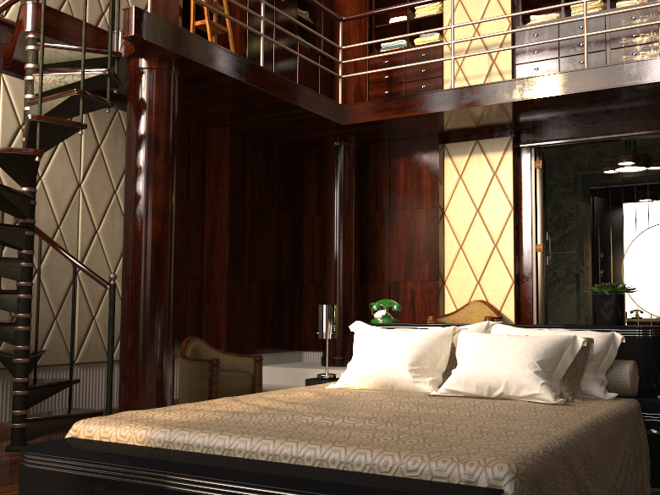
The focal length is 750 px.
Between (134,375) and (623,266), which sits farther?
(623,266)

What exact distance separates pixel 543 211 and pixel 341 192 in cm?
167

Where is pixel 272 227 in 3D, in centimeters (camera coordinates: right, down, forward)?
(-49, -17, 647)

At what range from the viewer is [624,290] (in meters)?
3.37

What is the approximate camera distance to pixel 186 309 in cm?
588

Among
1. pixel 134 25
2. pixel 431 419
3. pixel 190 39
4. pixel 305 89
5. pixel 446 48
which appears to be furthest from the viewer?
pixel 446 48

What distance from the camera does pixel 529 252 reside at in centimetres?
597

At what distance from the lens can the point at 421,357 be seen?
122 inches

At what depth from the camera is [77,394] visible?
16.4 ft

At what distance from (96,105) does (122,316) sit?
120cm

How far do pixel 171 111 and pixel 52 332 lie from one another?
1.62 metres

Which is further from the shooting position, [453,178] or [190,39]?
[453,178]

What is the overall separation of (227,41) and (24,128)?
244cm

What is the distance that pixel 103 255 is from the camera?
5.22 meters

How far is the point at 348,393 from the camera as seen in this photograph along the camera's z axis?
3006 millimetres

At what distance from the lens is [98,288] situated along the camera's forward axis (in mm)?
5167

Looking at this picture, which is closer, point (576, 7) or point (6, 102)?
point (6, 102)

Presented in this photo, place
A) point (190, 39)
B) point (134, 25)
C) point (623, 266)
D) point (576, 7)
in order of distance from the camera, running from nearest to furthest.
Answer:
1. point (134, 25)
2. point (190, 39)
3. point (576, 7)
4. point (623, 266)

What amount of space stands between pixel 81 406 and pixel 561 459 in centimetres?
386

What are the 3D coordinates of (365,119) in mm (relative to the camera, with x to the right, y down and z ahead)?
(276, -996, 5859)

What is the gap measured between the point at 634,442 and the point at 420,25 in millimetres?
4939

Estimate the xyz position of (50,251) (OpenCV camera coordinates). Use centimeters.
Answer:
(-177, 3, 486)

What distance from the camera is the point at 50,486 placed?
2050 millimetres
